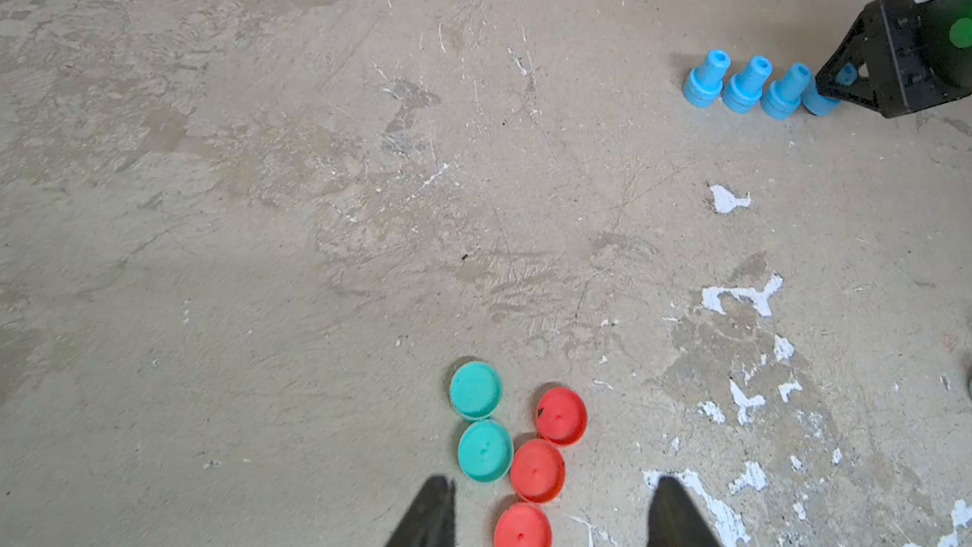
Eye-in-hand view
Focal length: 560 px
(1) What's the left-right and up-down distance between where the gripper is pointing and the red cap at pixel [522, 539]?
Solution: Left: 0.6 in, down: 6.2 in
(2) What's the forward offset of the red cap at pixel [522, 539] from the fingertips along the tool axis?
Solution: 3.9 in
